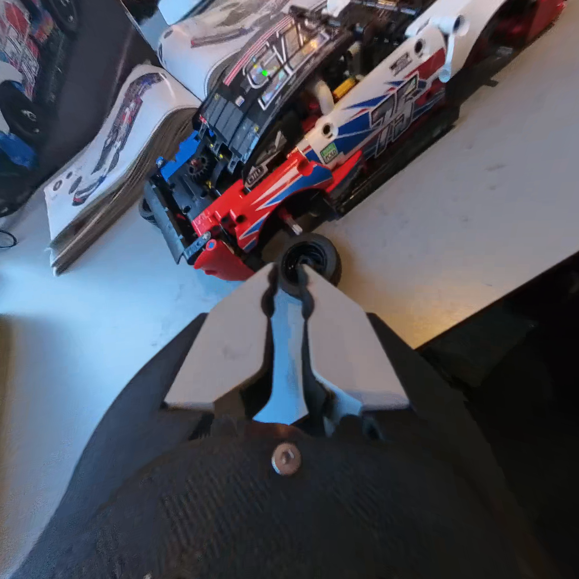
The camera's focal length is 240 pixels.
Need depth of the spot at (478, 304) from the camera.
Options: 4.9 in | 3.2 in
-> 4.9 in
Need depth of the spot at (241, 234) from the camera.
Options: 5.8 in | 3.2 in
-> 5.8 in
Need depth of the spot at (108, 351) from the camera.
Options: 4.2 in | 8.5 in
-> 8.5 in
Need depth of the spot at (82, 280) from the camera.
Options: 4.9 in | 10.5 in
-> 10.5 in
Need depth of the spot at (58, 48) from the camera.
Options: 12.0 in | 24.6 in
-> 12.0 in
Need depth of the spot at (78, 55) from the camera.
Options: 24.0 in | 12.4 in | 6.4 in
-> 12.4 in
